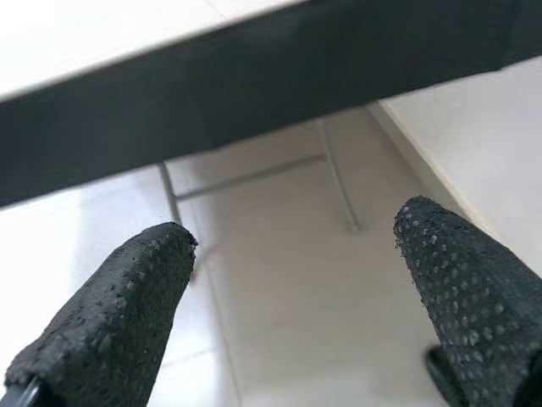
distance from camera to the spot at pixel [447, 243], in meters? Depth: 0.074 metres.
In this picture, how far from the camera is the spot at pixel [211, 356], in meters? Approximately 0.840 metres.
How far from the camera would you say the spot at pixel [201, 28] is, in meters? 0.251 metres.
